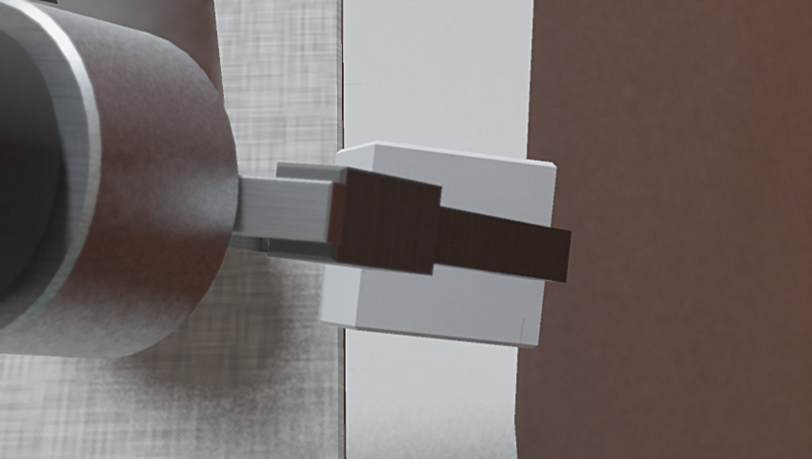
> From this vantage point, how far off is the spot at pixel (375, 217)?
The camera is 40.9 cm from the spot at pixel (375, 217).
> Please report the distance between the lens and the spot at pixel (144, 336).
The camera is 40.5 cm from the spot at pixel (144, 336).
> Who is nearer to the camera, the spot at pixel (590, 323) or the spot at pixel (717, 108)?
the spot at pixel (717, 108)
> Next: depth of the spot at pixel (508, 344) minus depth of the spot at pixel (377, 254).
By about 10.2 cm.
> How far would I have to move to get from the spot at pixel (717, 108) to the spot at pixel (375, 217) in a straight line?
Roughly 19.0 cm.
> So how far away from us is the spot at pixel (181, 21) in this picture?
It's roughly 66.4 cm from the lens.
